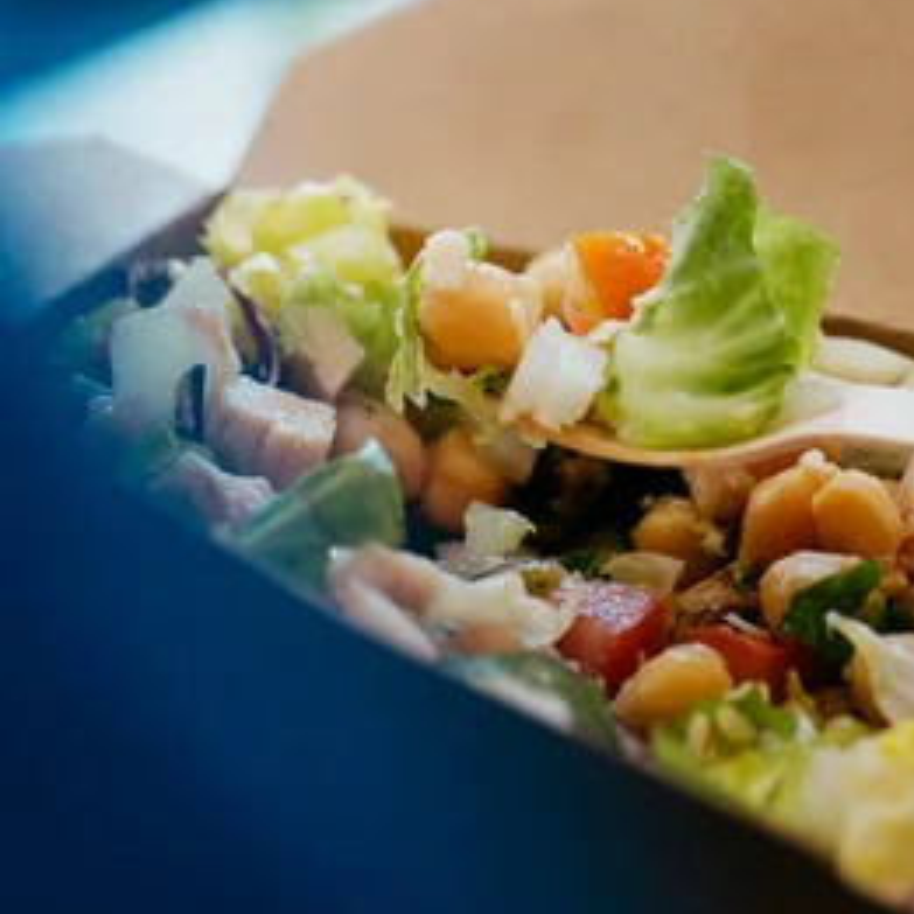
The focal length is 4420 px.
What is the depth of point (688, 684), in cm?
49.5
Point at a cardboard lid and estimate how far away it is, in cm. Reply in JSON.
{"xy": [835, 131], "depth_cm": 57.5}
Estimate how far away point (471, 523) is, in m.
0.529
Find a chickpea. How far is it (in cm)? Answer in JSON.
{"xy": [782, 513], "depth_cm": 53.3}
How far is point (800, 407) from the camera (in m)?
0.523
